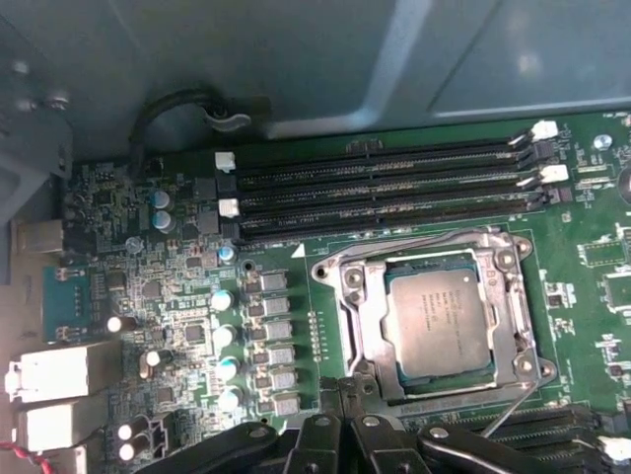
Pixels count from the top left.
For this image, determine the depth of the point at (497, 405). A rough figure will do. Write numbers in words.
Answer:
seventeen centimetres
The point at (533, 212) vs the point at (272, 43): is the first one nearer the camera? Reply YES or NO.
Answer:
NO
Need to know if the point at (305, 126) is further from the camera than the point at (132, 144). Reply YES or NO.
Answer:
YES
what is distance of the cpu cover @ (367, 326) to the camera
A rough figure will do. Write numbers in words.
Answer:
seventeen centimetres
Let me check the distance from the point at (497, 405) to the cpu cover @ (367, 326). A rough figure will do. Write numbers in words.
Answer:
seven centimetres
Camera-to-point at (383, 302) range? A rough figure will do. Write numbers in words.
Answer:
seventeen centimetres
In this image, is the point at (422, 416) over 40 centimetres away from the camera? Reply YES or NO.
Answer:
NO
